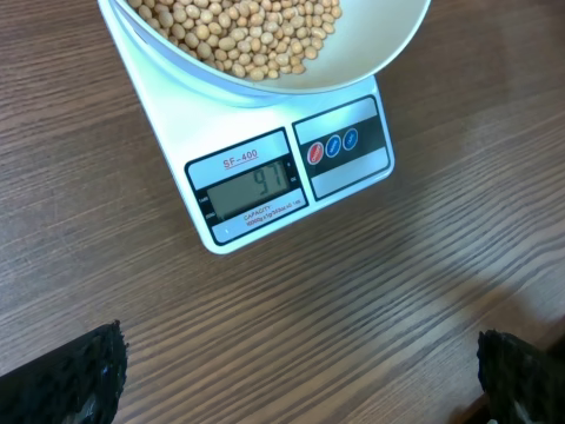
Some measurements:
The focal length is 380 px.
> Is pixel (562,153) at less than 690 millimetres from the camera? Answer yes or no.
yes
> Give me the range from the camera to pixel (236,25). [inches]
7.8
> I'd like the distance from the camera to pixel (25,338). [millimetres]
225
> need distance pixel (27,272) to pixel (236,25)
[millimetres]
177
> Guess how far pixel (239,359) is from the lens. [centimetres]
26.8
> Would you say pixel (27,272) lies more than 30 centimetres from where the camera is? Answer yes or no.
no
